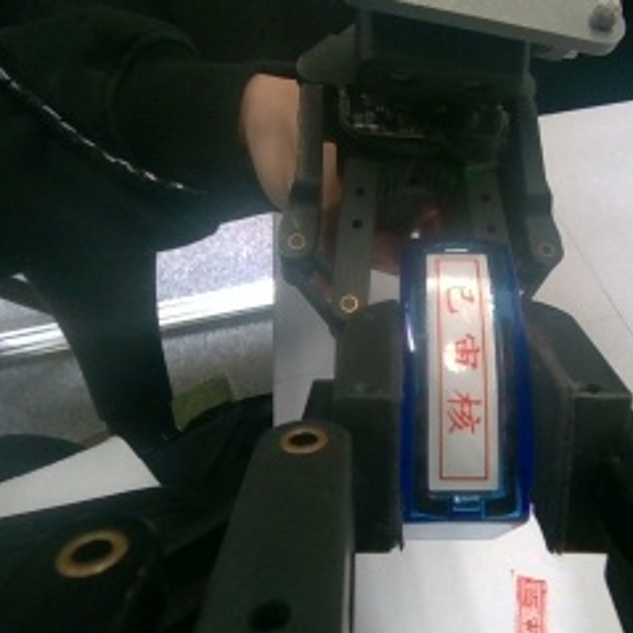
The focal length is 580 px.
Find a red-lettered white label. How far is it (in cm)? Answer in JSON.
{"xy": [456, 290], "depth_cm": 9.3}
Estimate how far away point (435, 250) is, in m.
0.10
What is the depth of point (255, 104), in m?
0.24
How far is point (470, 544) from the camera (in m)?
0.24
